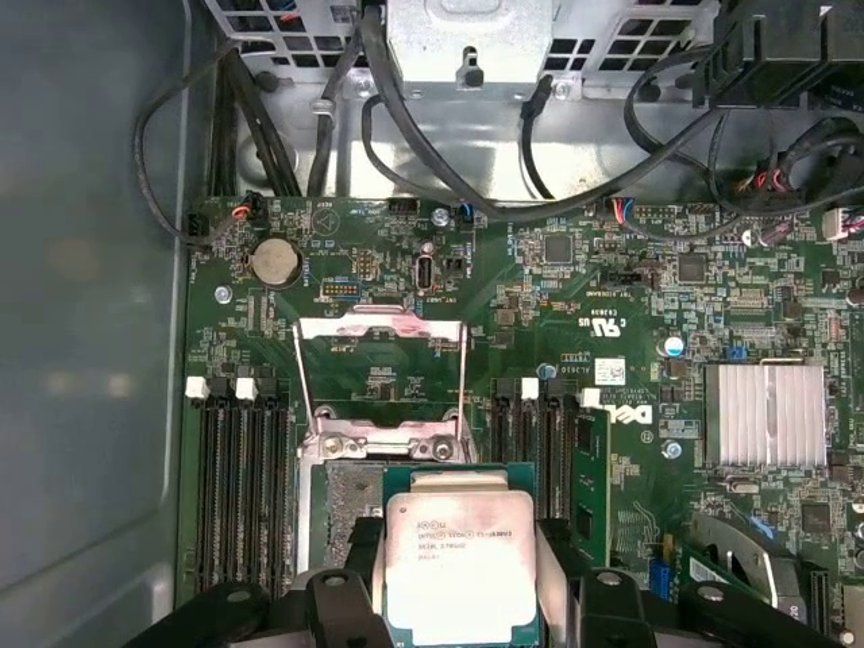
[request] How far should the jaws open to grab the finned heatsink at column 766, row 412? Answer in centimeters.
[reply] 4.7 centimetres
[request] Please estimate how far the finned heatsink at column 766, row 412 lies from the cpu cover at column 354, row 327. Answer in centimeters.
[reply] 17.5 centimetres
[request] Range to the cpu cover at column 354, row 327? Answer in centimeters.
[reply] 23.1 centimetres
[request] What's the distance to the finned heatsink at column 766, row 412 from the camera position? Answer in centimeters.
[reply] 21.8 centimetres
